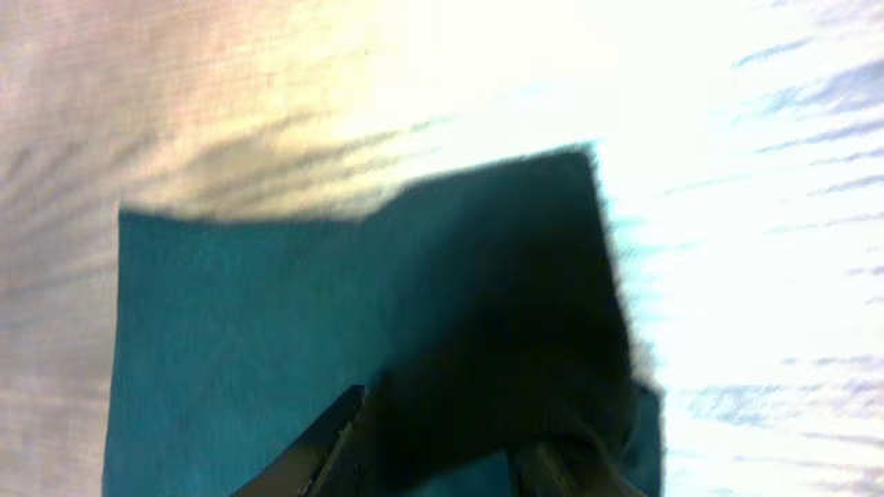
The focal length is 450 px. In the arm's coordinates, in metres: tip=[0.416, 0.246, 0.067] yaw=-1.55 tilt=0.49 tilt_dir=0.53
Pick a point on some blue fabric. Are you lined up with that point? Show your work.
Blue fabric: pixel (271, 308)
Going straight down, the gripper lands at: (481, 348)
Error right in the image ≈ -0.085 m
Error up in the image ≈ 0.009 m
Image right, in the arm's axes = (cos(yaw), sin(yaw)) = (cos(-1.55), sin(-1.55)) = (0.021, -1.000)
Image up, in the arm's axes = (-sin(yaw), cos(yaw)) = (1.000, 0.021)
Move = error right × image right + error up × image up = -0.085 × (0.021, -1.000) + 0.009 × (1.000, 0.021) = (0.007, 0.085) m
Target = tip + move = (0.416, 0.246) + (0.007, 0.085) = (0.423, 0.331) m
Distance to move = √(0.007² + 0.085²) = 0.085 m
Lined up (within 0.02 m)? 0.085 ≥ 0.02, so no
